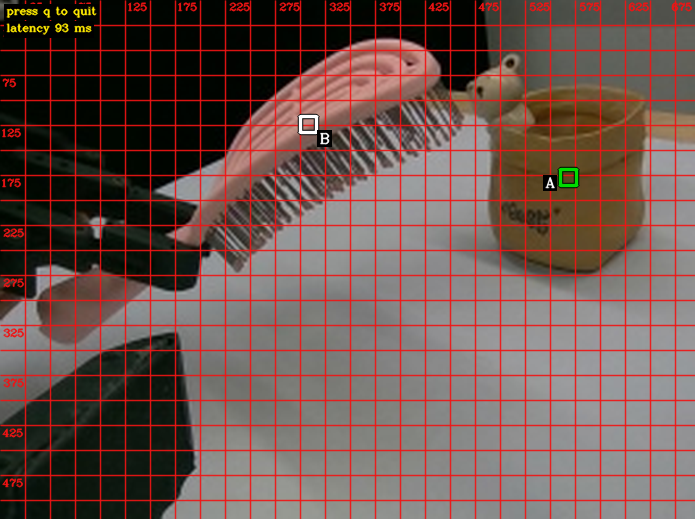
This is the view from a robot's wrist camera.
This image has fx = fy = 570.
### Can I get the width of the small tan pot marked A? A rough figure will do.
0.07 m

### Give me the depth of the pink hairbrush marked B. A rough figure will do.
0.20 m

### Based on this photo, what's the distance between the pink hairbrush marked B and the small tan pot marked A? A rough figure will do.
0.13 m

